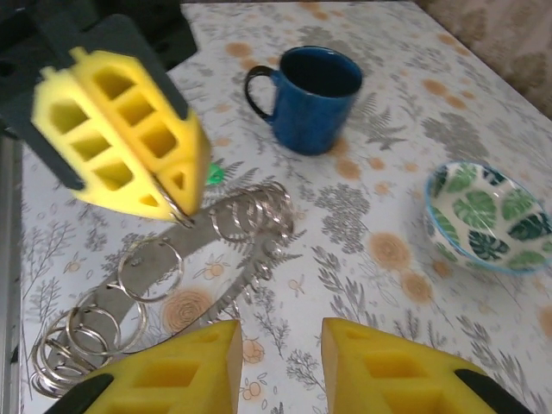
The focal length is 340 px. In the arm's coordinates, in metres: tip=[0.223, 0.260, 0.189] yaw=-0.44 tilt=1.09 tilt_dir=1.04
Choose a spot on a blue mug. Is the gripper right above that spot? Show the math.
Blue mug: pixel (314, 95)
Spot straight below the gripper: (236, 409)
Offset right in the picture: about 0.050 m
Offset up in the picture: about 0.244 m
Picture right, in the arm's axes = (cos(yaw), sin(yaw)) = (cos(-0.44), sin(-0.44)) = (0.905, -0.426)
Picture up, in the arm's axes = (-sin(yaw), cos(yaw)) = (0.426, 0.905)
Move = offset right * picture right + offset up * picture up = 0.050 * (0.905, -0.426) + 0.244 * (0.426, 0.905) = (0.149, 0.200) m
Goal = tip + move = (0.223, 0.260) + (0.149, 0.200) = (0.372, 0.460) m
Length of the move = sqrt(0.149^2 + 0.200^2) = 0.249 m
Lined up (within 0.02 m)? 0.249 >= 0.02, so no
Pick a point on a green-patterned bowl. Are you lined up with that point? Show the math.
Green-patterned bowl: pixel (487, 216)
Spot straight below the gripper: (236, 409)
Offset right in the picture: about 0.250 m
Offset up in the picture: about 0.173 m
Picture right, in the arm's axes = (cos(yaw), sin(yaw)) = (cos(-0.44), sin(-0.44)) = (0.905, -0.426)
Picture up, in the arm's axes = (-sin(yaw), cos(yaw)) = (0.426, 0.905)
Move = offset right * picture right + offset up * picture up = 0.250 * (0.905, -0.426) + 0.173 * (0.426, 0.905) = (0.300, 0.050) m
Goal = tip + move = (0.223, 0.260) + (0.300, 0.050) = (0.523, 0.310) m
Length of the move = sqrt(0.300^2 + 0.050^2) = 0.304 m
Lined up (within 0.02 m)? 0.304 >= 0.02, so no
